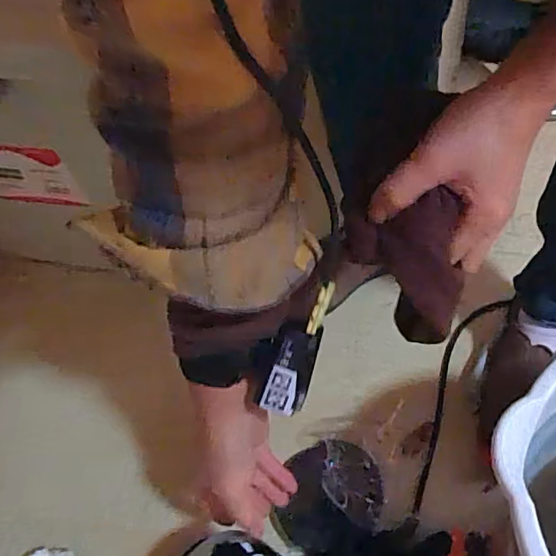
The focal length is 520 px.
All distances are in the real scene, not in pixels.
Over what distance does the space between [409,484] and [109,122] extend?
451 millimetres

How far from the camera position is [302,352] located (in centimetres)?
36.2

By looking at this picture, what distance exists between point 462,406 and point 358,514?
179 mm

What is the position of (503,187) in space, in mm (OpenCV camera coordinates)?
(139, -55, 306)

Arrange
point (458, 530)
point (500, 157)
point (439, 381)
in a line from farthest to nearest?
1. point (439, 381)
2. point (458, 530)
3. point (500, 157)

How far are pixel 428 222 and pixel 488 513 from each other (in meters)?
0.36

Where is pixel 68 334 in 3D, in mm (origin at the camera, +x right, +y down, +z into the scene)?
(-281, 83, 787)

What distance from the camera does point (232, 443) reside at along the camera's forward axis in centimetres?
39.1

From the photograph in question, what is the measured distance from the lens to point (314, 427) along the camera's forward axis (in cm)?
59.5

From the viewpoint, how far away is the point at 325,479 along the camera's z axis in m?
0.52

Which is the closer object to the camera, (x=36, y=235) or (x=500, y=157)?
(x=500, y=157)

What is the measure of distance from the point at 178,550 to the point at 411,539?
241 millimetres

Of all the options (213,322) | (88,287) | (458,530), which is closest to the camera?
(213,322)

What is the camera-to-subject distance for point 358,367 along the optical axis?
636 millimetres

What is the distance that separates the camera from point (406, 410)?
0.59 meters

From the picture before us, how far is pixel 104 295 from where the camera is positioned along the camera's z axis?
31.78 inches

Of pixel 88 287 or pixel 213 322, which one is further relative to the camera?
pixel 88 287

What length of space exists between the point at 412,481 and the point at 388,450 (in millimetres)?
45

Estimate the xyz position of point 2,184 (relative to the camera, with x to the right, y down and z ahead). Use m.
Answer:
(-0.302, -0.101, 0.672)

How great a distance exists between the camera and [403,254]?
318mm

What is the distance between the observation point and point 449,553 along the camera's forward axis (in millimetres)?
483

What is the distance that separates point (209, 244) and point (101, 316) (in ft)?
1.76

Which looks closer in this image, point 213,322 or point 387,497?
point 213,322
